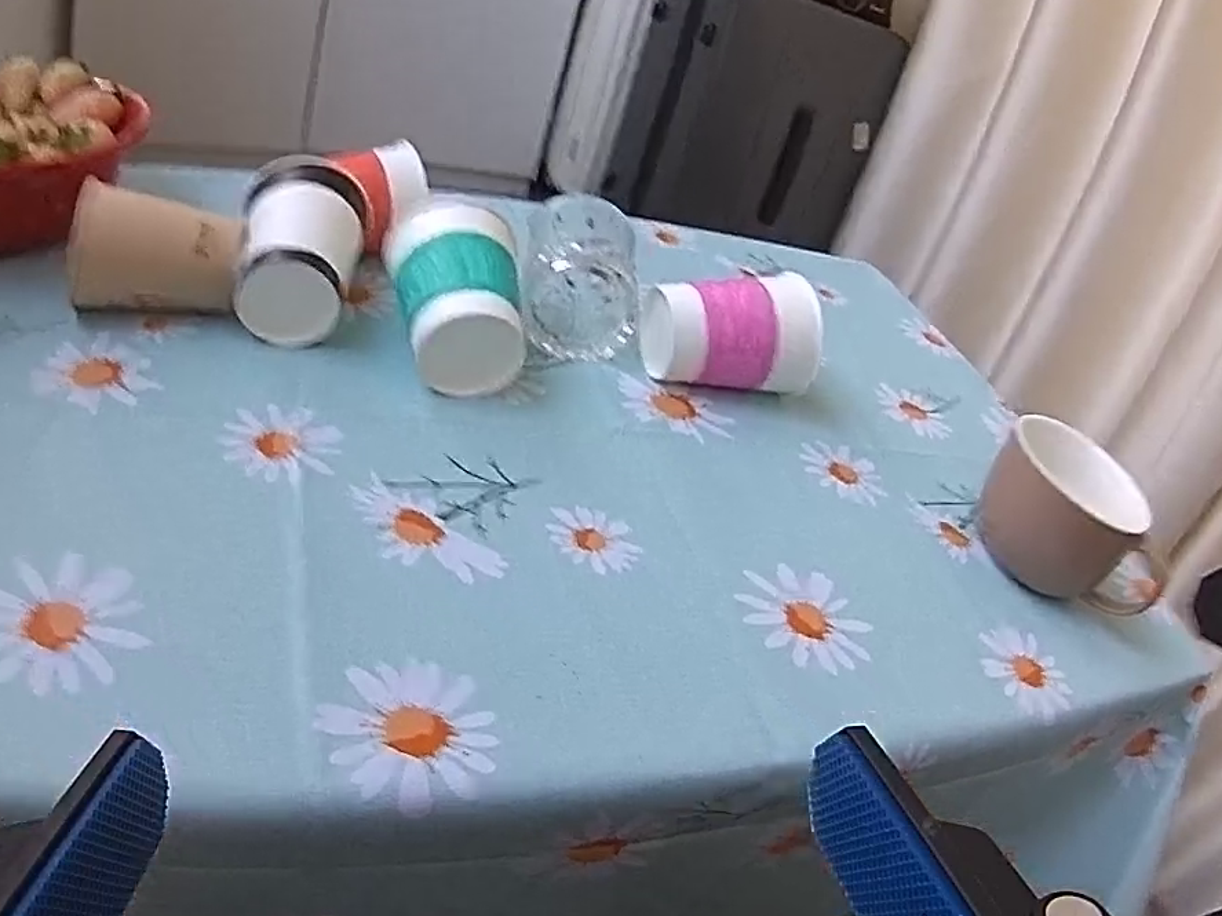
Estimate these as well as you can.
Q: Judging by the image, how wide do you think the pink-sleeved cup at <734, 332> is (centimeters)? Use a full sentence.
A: The estimated width of the pink-sleeved cup at <734, 332> is 6.6 cm.
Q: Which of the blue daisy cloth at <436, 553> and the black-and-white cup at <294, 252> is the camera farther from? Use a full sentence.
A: Comparing the blue daisy cloth at <436, 553> with the black-and-white cup at <294, 252>, the object at greater depth is the black-and-white cup.
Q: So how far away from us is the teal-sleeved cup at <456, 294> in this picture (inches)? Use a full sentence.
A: Measured from the camera, the teal-sleeved cup at <456, 294> is 15.7 in away.
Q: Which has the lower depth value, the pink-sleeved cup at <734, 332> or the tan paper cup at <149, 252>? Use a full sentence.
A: In the comparison between the pink-sleeved cup at <734, 332> and the tan paper cup at <149, 252>, the closer to the camera is the tan paper cup.
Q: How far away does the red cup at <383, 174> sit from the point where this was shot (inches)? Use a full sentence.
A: Seen from the camera, the red cup at <383, 174> lies at a depth of 19.0 in.
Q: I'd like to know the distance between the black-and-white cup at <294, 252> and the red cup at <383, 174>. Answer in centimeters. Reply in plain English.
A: Straight-line distance, the black-and-white cup at <294, 252> to the red cup at <383, 174>: 11.6 cm.
